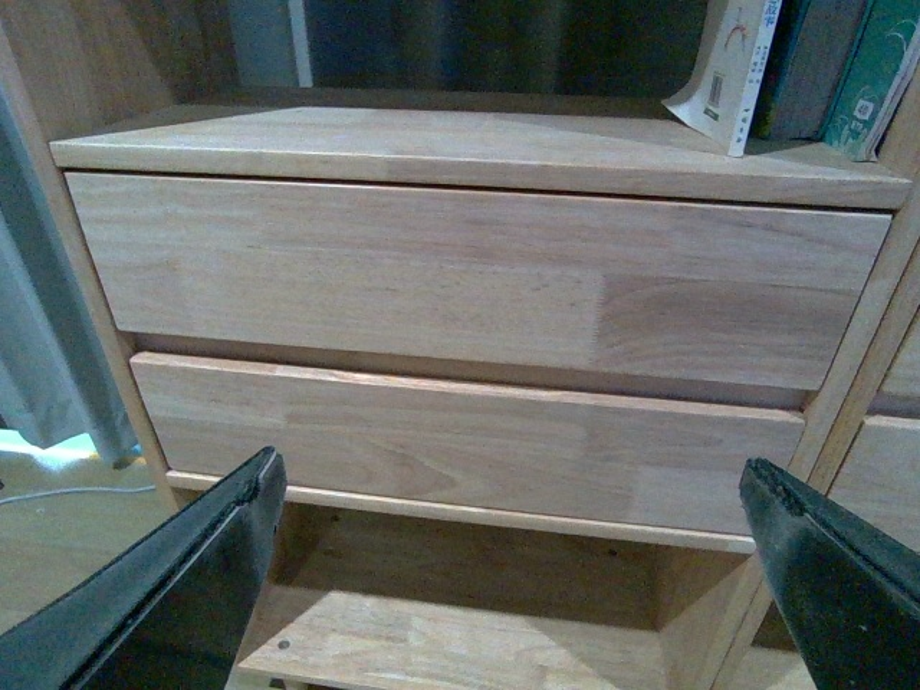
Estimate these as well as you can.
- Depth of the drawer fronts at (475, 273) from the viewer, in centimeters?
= 39.8
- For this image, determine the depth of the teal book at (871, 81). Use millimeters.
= 363
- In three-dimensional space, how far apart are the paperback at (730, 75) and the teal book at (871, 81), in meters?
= 0.084
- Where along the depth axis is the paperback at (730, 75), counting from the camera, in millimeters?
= 382
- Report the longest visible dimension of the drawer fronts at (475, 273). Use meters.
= 0.548
